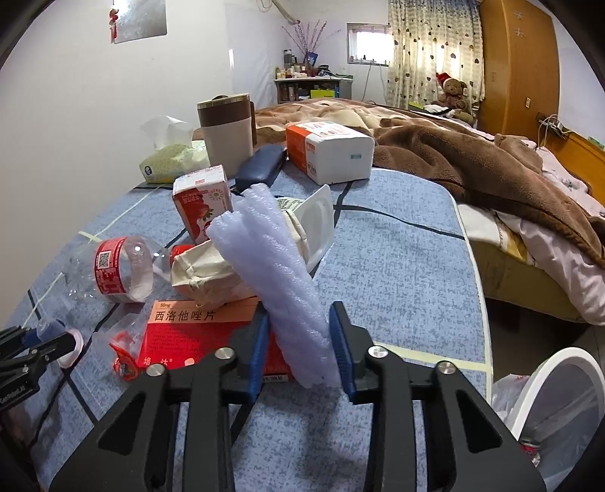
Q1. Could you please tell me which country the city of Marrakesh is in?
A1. Morocco

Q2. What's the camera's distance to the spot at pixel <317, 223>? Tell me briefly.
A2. Roughly 194 mm from the viewpoint.

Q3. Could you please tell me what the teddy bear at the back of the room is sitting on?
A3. The teddy bear is sitting on the bed.

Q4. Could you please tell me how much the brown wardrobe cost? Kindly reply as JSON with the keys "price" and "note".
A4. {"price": null, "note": "The photo can't show what the wardrobe cost, so I can't tell."}

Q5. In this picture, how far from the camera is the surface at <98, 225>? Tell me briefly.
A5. Approximately 288 mm.

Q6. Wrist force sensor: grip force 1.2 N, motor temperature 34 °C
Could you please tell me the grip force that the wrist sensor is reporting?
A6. The wrist sensor reports a grip force of 1.2 N.

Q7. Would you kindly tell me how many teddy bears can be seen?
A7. There is one teddy bear in view.

